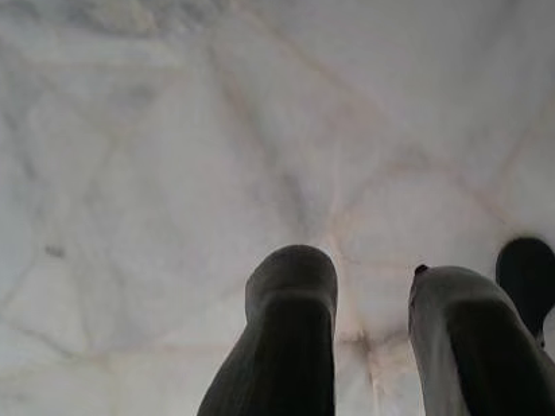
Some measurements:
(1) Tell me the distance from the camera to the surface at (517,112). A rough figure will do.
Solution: 62 cm.
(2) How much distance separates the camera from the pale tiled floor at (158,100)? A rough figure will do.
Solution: 78 cm.
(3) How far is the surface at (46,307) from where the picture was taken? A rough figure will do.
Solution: 82 cm.
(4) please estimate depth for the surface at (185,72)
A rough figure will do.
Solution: 77 cm.
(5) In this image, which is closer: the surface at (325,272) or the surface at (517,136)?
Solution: The surface at (325,272).
